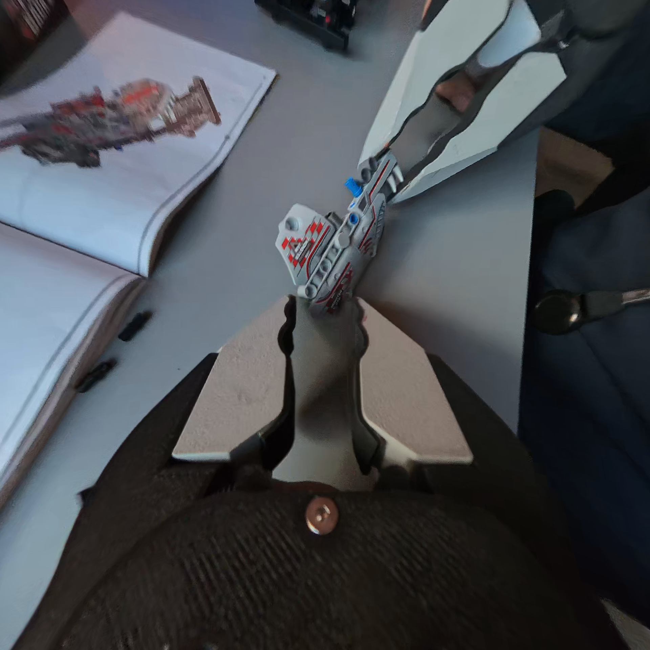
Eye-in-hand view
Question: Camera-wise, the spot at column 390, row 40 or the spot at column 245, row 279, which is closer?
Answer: the spot at column 245, row 279

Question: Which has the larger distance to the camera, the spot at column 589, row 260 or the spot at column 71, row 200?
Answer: the spot at column 589, row 260

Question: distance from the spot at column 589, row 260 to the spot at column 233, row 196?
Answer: 25.6 cm

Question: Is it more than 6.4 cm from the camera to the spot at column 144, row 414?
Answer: yes

